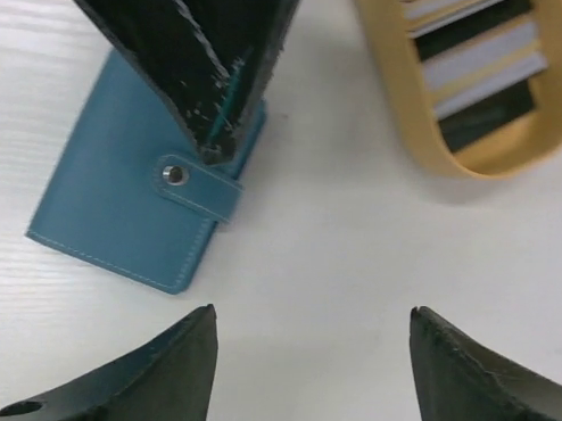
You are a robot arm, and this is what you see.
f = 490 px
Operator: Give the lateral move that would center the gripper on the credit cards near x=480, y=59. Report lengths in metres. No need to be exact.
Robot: 0.09 metres to the right
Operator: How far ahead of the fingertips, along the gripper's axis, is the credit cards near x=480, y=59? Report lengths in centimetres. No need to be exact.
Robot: 17 centimetres
